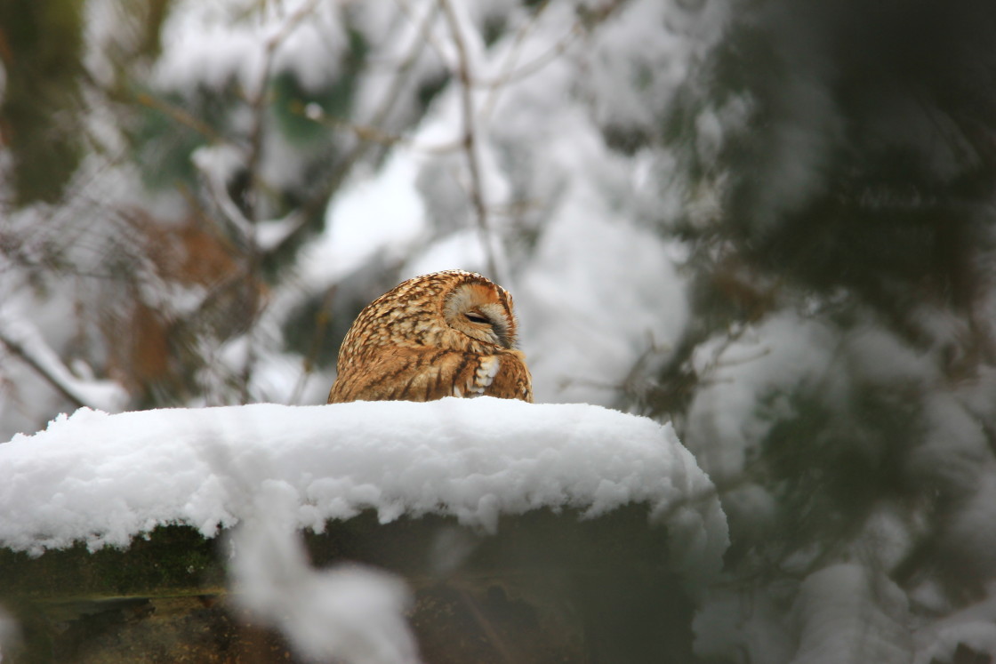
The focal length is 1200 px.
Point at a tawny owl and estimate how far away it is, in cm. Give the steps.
Pixel: (434, 343)
Endpoints: (339, 357), (514, 332)
Size in the image = sqrt((514 - 339)^2 + (357 - 332)^2) = 177 px
Actual size ≈ 15.0 cm
Depth = focal length * actual size / size in the image = 1200 * 15.0 / 177 = 101.7 cm
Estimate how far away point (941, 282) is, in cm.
59.9
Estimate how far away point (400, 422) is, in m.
0.724
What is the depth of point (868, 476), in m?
0.596
